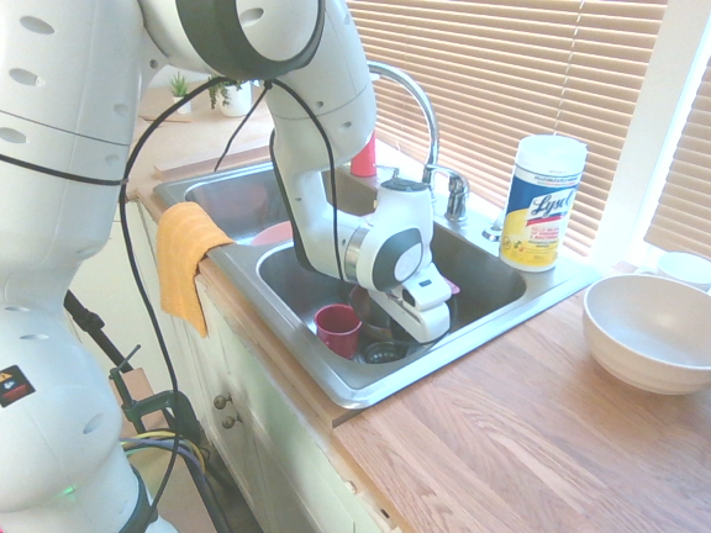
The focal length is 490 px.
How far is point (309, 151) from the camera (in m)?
0.504
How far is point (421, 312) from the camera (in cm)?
74.5
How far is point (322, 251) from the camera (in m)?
0.684
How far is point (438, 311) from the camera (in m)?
0.750
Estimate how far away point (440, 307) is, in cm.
75.3
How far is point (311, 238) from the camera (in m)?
0.687
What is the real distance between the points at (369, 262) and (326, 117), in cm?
22.3
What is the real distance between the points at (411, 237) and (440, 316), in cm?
14.9
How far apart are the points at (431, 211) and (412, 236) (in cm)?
7.2
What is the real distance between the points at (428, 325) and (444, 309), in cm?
3.7
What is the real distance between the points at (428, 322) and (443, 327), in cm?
3.2
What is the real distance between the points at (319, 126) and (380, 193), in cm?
23.5
